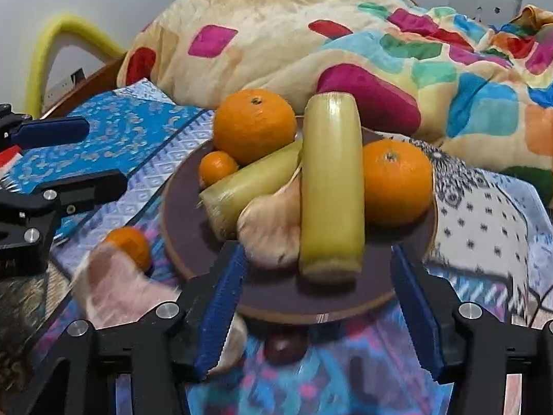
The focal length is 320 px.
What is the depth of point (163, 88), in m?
0.593
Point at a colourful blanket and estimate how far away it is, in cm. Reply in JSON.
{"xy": [530, 100], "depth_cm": 45.0}
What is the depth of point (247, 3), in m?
0.641
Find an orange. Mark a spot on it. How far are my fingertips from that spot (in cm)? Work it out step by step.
Where the fingertips would meet: at (318, 259), depth ≈ 12.9 cm
Orange: at (398, 175), depth ≈ 19.5 cm
Ahead = object depth - fingertip depth = 19.5 - 12.9 = 6.6 cm
Right of the fingertips ≈ 5.0 cm
Down from the fingertips ≈ -3.4 cm
Distance = √(ahead² + right² + down²) = √(6.6² + 5.0² + (-3.4)²) = 9.0 cm
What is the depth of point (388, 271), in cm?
18.2
